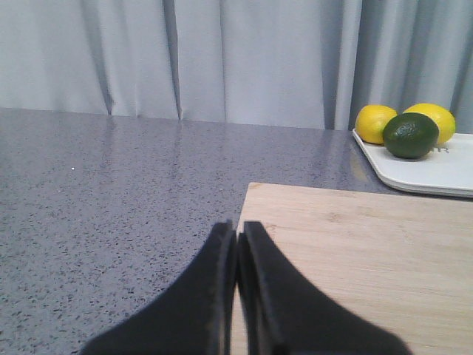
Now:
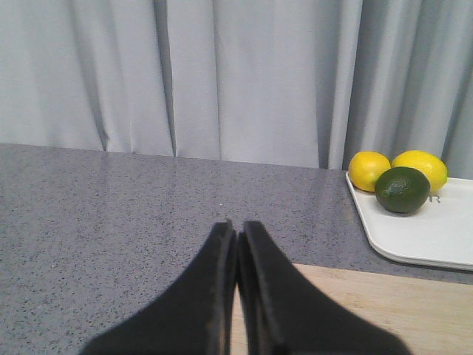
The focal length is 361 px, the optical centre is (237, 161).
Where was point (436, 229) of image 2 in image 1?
[446, 170]
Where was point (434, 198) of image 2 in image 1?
[442, 149]
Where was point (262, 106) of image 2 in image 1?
[267, 65]
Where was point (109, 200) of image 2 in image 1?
[114, 148]
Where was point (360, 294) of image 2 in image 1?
[371, 207]
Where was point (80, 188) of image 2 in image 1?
[85, 141]
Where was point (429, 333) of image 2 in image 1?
[444, 234]
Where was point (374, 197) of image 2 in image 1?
[382, 147]
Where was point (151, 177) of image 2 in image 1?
[157, 134]
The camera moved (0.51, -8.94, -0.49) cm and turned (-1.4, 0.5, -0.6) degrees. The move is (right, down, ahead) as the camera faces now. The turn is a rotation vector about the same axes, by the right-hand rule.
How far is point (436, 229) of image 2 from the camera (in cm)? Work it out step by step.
Match in image 1: (446, 170)
Lens distortion: small
Corrected for the turn = (446, 170) rotated by (1.4, -0.5, 0.6) degrees = (442, 163)
Disparity in y = 163 − 229 = -66 px
Pixels from centre = 163 − 161 = 2 px
Depth = (focal length × move down − pixels from centre × move ahead) ÷ disparity = (361 × (-8.94) − 2 × (-0.49)) ÷ (-66) = (-3227.34 − (-0.98)) ÷ (-66) = -3226.36 ÷ (-66) = 48.9 cm
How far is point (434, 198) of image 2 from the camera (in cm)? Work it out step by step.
Match in image 1: (442, 149)
Lens distortion: small
Corrected for the turn = (442, 149) rotated by (1.4, -0.5, 0.6) degrees = (438, 142)
Disparity in y = 142 − 198 = -56 px
Pixels from centre = 142 − 161 = -19 px
Depth = (focal length × move down − pixels from centre × move ahead) ÷ disparity = (361 × (-8.94) − (-19) × (-0.49)) ÷ (-56) = (-3227.34 − 9.31) ÷ (-56) = -3236.65 ÷ (-56) = 57.8 cm
